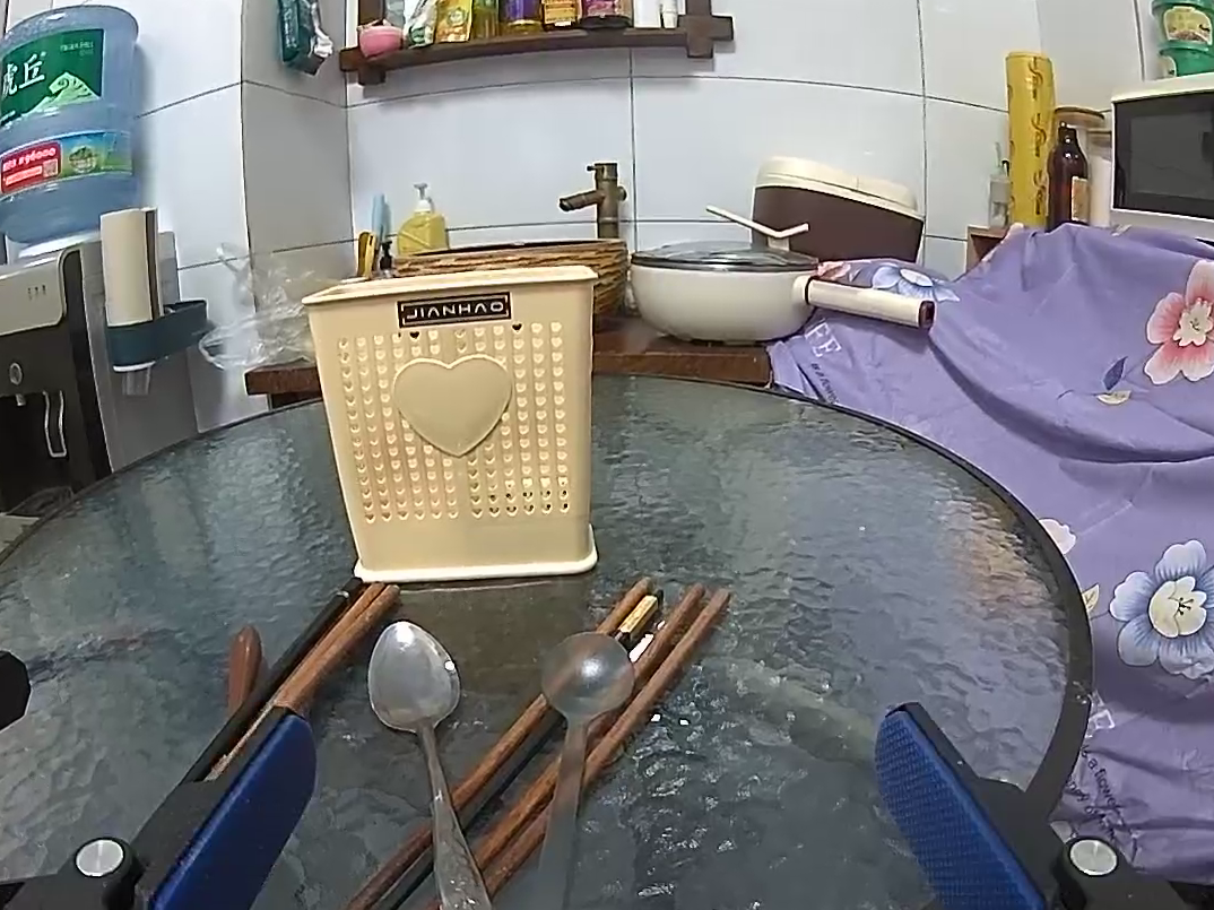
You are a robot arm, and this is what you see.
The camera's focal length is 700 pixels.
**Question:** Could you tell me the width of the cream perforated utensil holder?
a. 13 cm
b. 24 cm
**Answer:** a

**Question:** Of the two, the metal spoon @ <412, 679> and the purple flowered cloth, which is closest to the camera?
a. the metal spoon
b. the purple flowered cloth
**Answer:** a

